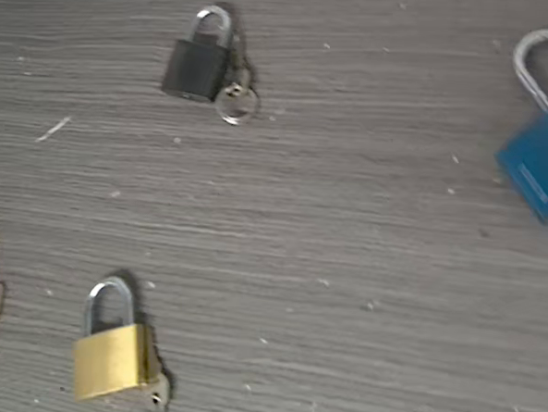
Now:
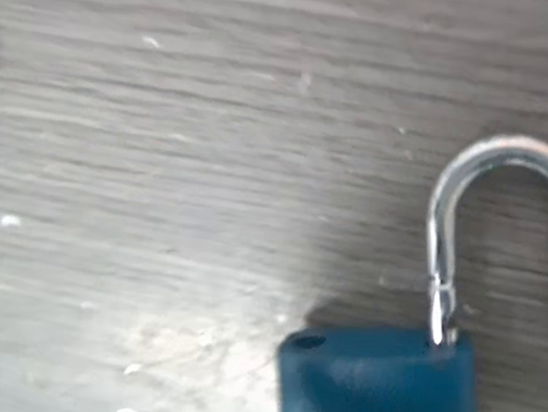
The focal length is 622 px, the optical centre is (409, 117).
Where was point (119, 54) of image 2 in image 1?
[232, 393]
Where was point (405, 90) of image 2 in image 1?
[355, 411]
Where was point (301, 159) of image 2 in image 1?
out of view
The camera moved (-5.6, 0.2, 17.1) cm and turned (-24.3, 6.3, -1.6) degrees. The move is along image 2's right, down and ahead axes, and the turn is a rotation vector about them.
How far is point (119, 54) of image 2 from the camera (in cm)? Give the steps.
In image 1: (232, 393)
Lens distortion: small, but non-square pixels can throw off triangulation
Depth by eye: about 13.1 cm
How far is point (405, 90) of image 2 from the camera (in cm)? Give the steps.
In image 1: (355, 411)
Lens distortion: small, but non-square pixels can throw off triangulation
Depth by eye: about 12.2 cm
